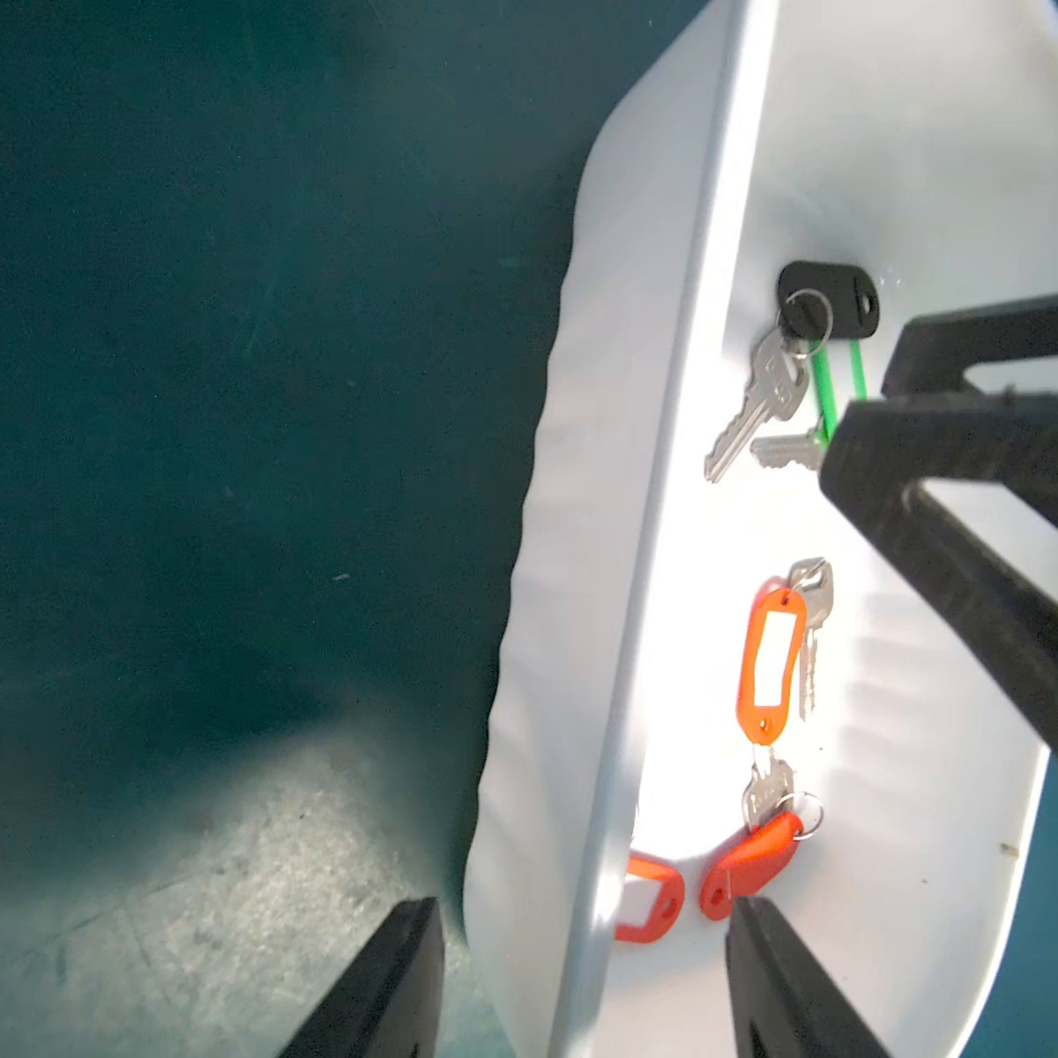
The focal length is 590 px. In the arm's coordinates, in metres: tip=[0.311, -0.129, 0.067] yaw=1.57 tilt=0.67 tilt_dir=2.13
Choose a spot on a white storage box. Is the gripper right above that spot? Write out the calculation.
White storage box: at (942, 182)
Spot straight below the gripper: (456, 762)
Error right in the image ≈ 0.113 m
Error up in the image ≈ 0.131 m
Image right, in the arm's axes = (cos(yaw), sin(yaw)) = (cos(1.57), sin(1.57)) = (0.001, 1.000)
Image up, in the arm's axes = (-sin(yaw), cos(yaw)) = (-1.000, 0.001)
Move = error right · image right + error up · image up = 0.113 · (0.001, 1.000) + 0.131 · (-1.000, 0.001) = (-0.131, 0.113) m
Target = tip + move = (0.311, -0.129) + (-0.131, 0.113) = (0.180, -0.016) m
Length of the move = √((-0.131)² + 0.113²) = 0.173 m
Lined up (within 0.02 m)? 0.173 ≥ 0.02, so no
